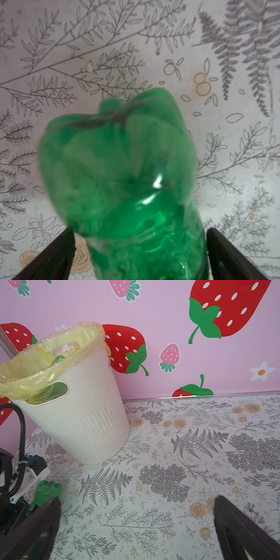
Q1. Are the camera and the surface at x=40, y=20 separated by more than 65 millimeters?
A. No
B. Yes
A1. B

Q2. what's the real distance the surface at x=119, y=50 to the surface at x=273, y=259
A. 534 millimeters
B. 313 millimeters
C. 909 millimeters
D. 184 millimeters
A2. D

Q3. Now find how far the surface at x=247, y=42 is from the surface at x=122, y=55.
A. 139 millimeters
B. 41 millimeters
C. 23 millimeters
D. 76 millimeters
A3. D

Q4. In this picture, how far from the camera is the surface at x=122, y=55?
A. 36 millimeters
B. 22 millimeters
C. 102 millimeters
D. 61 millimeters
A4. C

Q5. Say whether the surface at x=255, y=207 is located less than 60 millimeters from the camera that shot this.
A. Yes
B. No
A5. B

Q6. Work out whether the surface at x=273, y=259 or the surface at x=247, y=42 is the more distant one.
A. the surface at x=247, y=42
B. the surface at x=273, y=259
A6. B

